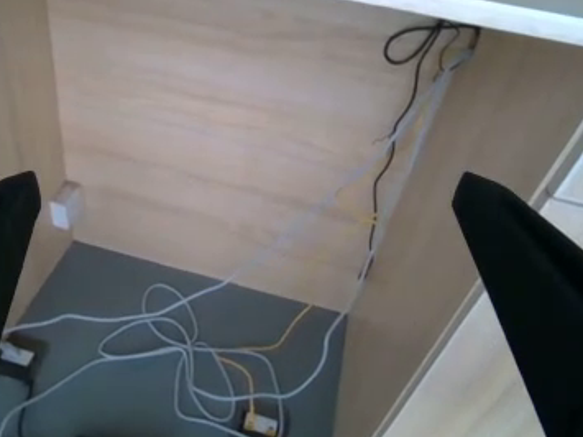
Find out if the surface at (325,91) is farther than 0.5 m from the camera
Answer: yes
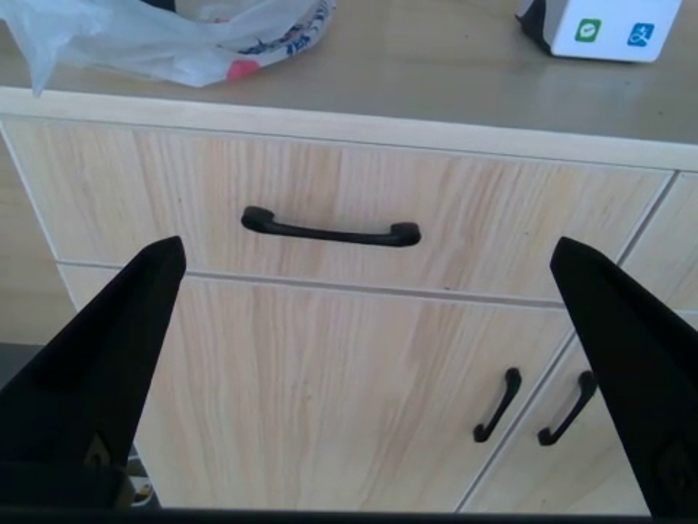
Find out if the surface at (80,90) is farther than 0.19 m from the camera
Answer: yes
